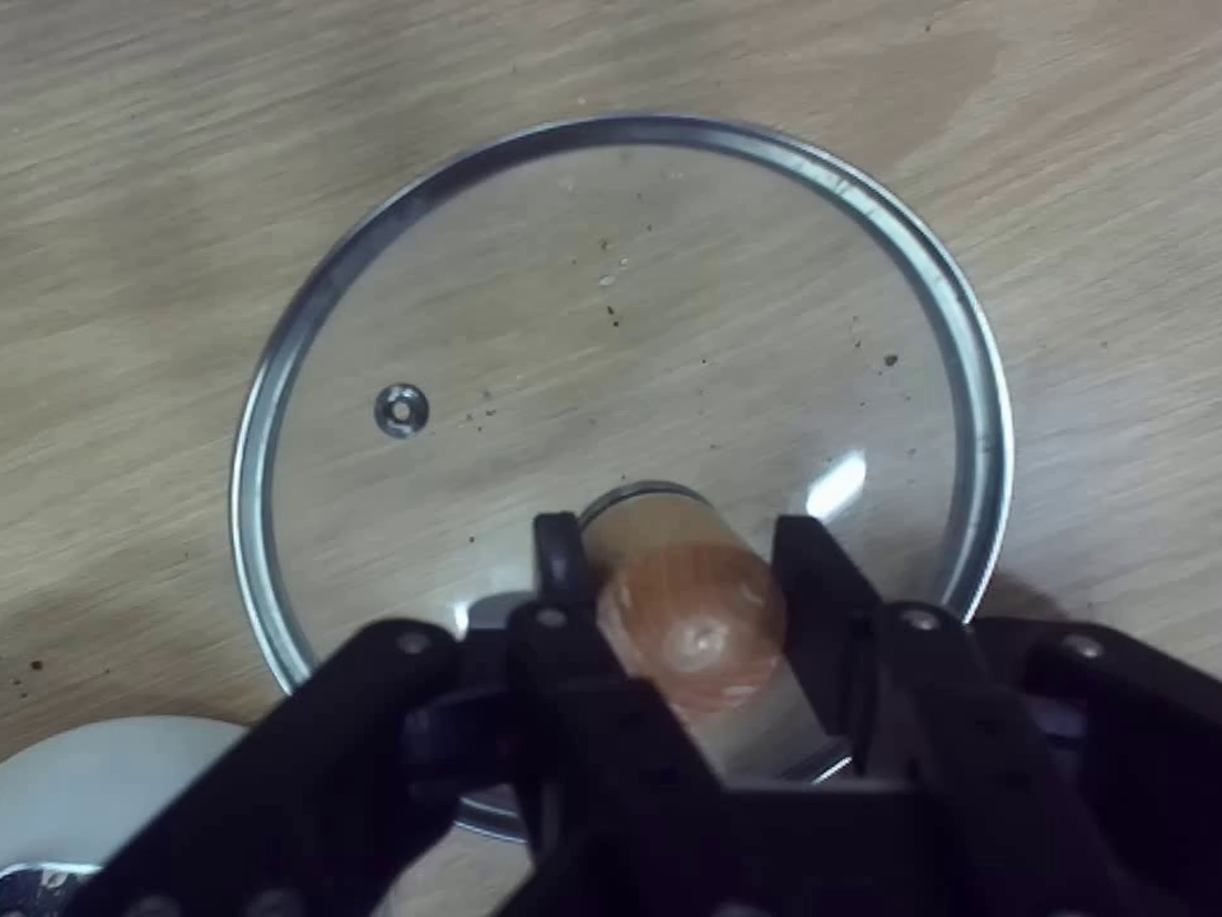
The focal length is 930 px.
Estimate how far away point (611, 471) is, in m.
0.307
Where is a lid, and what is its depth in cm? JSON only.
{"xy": [644, 303], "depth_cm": 29.4}
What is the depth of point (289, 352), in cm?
18.6
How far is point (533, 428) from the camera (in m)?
0.299
